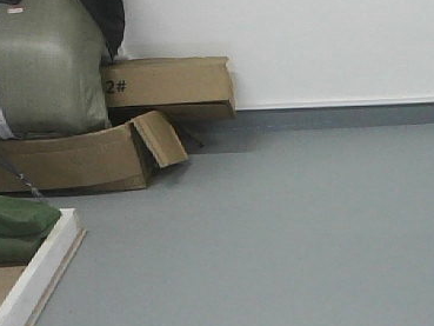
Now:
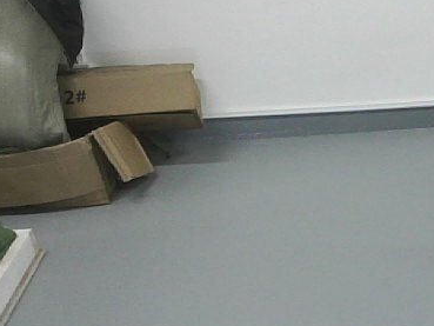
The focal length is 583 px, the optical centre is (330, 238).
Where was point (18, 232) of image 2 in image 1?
[63, 211]
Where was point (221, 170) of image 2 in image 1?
[252, 159]
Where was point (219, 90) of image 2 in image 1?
[251, 82]
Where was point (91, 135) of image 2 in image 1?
[130, 123]
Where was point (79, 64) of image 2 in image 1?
[120, 55]
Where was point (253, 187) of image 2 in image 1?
[282, 176]
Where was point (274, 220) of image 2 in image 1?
[302, 207]
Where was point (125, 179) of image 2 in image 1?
[161, 165]
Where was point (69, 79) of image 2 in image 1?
[111, 70]
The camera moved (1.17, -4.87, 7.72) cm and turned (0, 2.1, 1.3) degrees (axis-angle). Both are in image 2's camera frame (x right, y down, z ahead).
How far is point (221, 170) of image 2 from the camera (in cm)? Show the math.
In image 1: (252, 159)
Lens distortion: small
With the camera's turn undone = (252, 159) rotated by (0, -2.1, -1.3) degrees = (228, 161)
Disparity in y = 161 − 170 = -9 px, too small to triangulate
Depth by eye ≈ 238.1 cm
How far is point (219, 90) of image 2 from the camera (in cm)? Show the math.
In image 1: (251, 82)
Lens distortion: small
With the camera's turn undone = (251, 82) rotated by (0, -2.1, -1.3) degrees = (226, 83)
Disparity in x = 226 − 219 = 7 px, too small to triangulate
Depth by eye ≈ 252.7 cm
